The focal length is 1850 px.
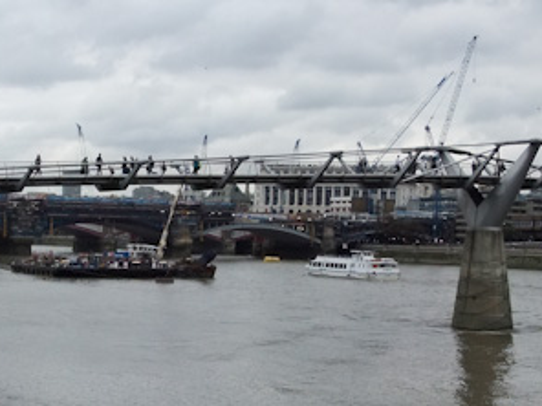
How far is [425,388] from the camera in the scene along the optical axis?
39175 mm

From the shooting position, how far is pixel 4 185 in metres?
63.4

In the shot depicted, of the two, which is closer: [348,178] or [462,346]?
[462,346]

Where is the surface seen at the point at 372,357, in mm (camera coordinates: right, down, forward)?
(2563, 3906, 46753)

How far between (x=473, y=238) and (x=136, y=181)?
42.7 ft

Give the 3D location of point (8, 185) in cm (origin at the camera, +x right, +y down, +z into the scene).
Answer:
(-863, -58, 6331)

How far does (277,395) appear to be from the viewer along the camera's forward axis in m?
36.9

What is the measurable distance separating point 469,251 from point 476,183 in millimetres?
4167

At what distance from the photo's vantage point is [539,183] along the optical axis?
6655 centimetres

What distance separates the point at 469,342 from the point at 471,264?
5388 mm

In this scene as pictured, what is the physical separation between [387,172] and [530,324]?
7.43 metres

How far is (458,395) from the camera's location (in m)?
38.0

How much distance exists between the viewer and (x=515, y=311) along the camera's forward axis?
71.1 meters

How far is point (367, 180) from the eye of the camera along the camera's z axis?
6466 cm

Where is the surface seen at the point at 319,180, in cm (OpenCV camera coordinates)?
(169, -79, 6404)

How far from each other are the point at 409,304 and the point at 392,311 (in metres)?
6.63

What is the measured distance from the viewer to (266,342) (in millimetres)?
51260

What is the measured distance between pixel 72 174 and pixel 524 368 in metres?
23.6

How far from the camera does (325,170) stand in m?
64.2
